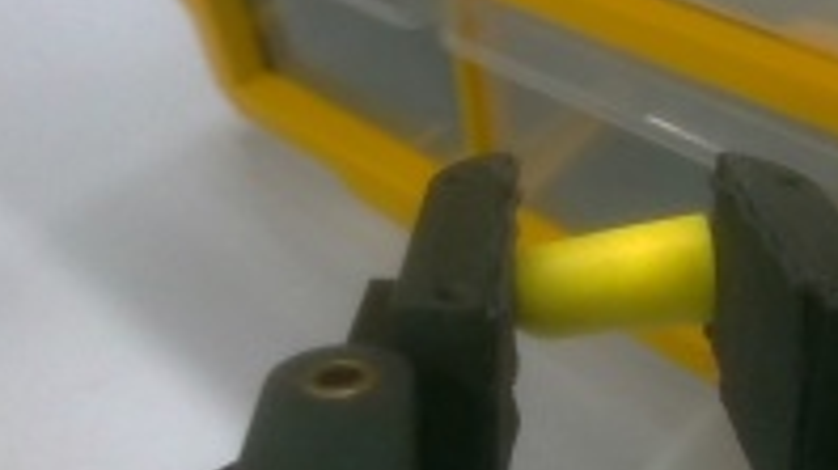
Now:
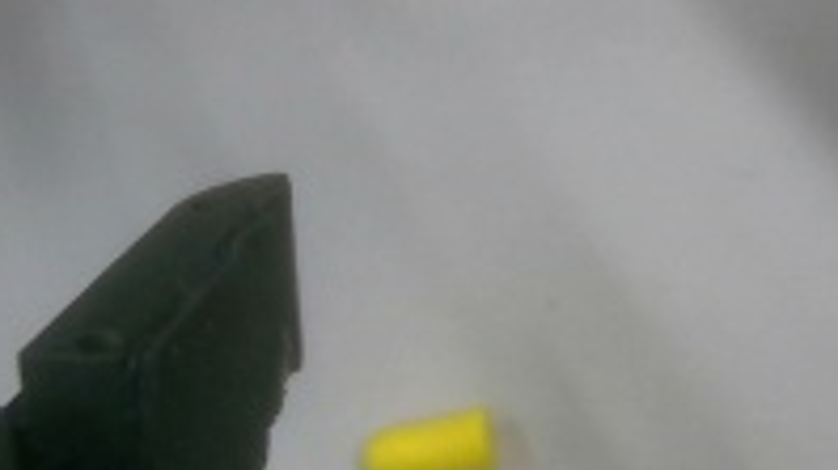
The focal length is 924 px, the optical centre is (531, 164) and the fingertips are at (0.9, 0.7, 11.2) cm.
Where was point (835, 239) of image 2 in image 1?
[162, 416]
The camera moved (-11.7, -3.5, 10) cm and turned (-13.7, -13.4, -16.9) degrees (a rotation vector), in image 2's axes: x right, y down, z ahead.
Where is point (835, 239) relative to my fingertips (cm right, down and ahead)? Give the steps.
Match in image 1: (162, 416)
Lens distortion: small
With the camera's turn undone = (162, 416) rotated by (13.7, 13.4, 16.9) degrees = (378, 106)
Disparity in x = 378 - 835 = -457 px
Pixels from centre = 378 - 531 = -153 px
Depth = (focal length * move right - pixels from centre * move ahead) / disparity = (924 * (-11.7) - (-153) * 10) / (-457) = (-10810.8 - (-1530)) / (-457) = -9280.8 / (-457) = 20.3 cm
Right of the camera = (x - centre x) * depth / focal length = (835 - 531) * 20.3 / 924 = 6.7 cm
Down from the camera = (y - centre y) * depth / focal length = (239 - 164) * 20.3 / 924 = 1.6 cm
From the fingertips = (right, down, depth) - fingertips = (6.7, 1.6, 20.3) - (0.9, 0.7, 11.2) = (5.8, 0.9, 9.1) cm
Would closing now pinch that exact spot? no
